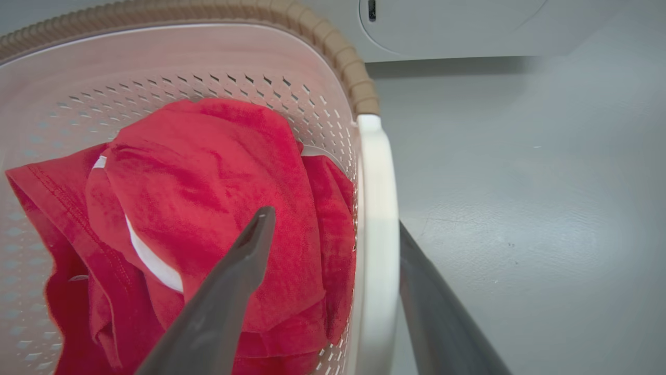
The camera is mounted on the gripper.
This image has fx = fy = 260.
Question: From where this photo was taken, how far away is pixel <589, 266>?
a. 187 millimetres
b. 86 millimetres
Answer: a.

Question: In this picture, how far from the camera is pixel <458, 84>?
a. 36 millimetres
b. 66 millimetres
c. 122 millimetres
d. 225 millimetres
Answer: d.

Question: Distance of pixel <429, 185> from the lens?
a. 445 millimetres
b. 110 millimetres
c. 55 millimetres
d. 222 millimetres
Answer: d.

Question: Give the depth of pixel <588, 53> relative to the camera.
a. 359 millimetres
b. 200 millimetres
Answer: b.

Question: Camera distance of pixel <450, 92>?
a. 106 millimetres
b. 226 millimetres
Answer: b.

